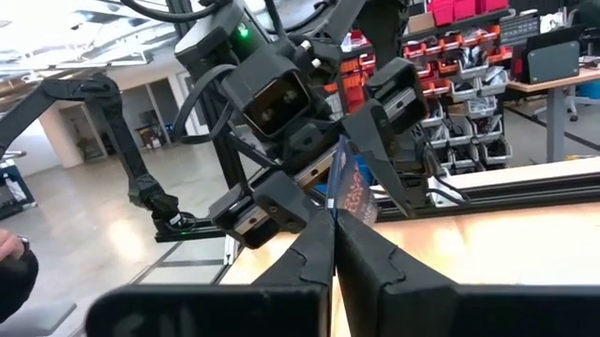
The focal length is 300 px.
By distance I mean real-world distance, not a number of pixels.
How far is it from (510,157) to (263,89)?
223.4 cm

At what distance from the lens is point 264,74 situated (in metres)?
0.206

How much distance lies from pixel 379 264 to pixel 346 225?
0.082 ft

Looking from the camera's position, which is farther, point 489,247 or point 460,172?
point 460,172

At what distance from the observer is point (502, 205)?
53.8 cm

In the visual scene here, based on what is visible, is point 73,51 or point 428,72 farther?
point 73,51

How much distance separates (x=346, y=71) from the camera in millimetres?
2477

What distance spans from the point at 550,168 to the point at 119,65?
5.229m

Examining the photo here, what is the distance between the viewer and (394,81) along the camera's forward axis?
22.1 cm

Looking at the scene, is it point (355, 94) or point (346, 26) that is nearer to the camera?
point (346, 26)

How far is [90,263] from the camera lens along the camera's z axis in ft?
8.965

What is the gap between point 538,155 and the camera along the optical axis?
241.0 cm

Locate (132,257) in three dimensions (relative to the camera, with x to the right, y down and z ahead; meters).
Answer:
(-1.479, 0.774, 2.631)

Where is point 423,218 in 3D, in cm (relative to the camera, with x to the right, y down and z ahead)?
(23.3, 9.4, 58.0)

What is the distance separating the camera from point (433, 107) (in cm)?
202.4

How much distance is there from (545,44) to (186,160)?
4.583 meters

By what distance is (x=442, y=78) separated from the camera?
6.450 feet
